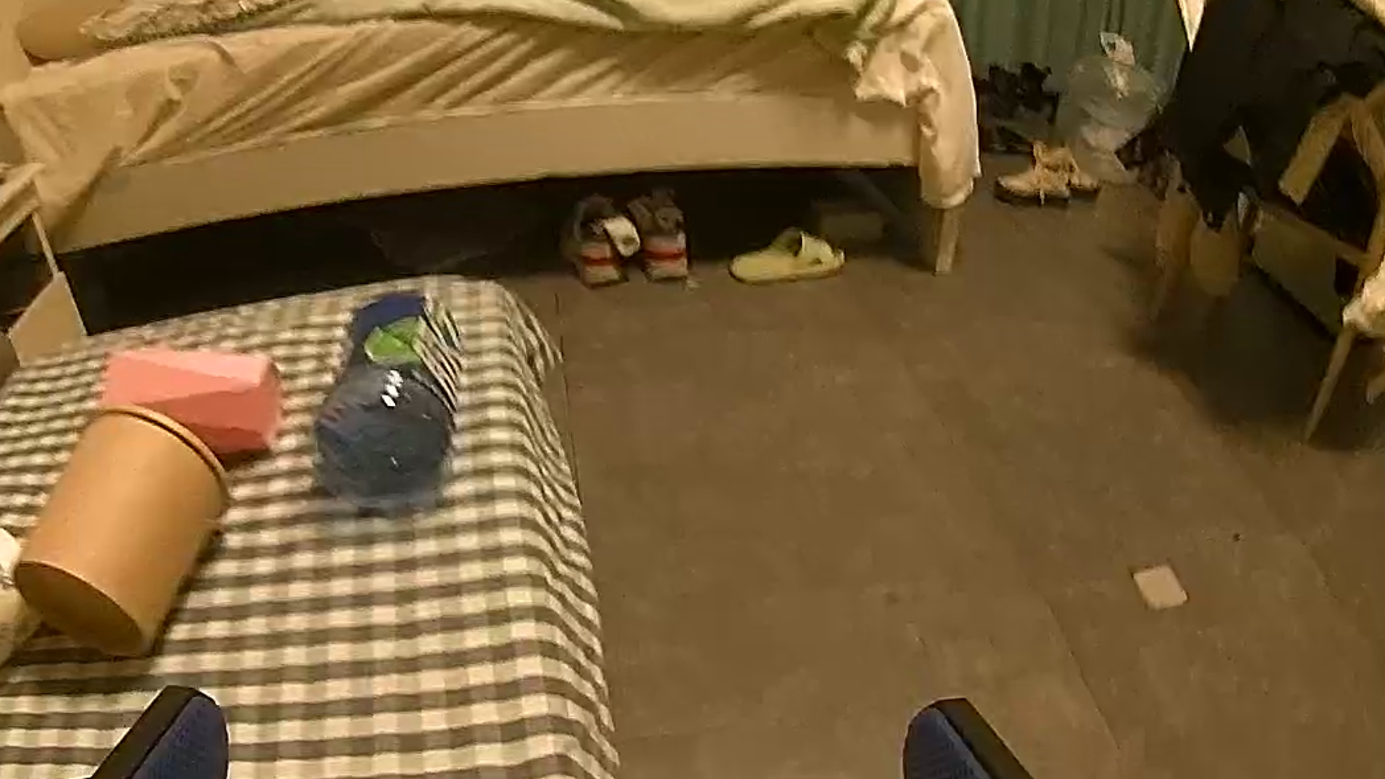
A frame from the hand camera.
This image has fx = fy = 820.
<question>Suppose the lens faces south horizontally: is the pink box at 221,394 more to the west or east of the image centre?
[A] west
[B] east</question>
<answer>[B]</answer>
<question>If the blue bottle at 389,413 tows the brown paper cup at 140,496 behind it, which way is the pair heading in the image, right or left?
[A] right
[B] left</question>
<answer>[A]</answer>
<question>Which of the blue bottle at 389,413 or the brown paper cup does not have the other one to its right, from the camera's view?
[A] the brown paper cup
[B] the blue bottle</question>
<answer>[B]</answer>
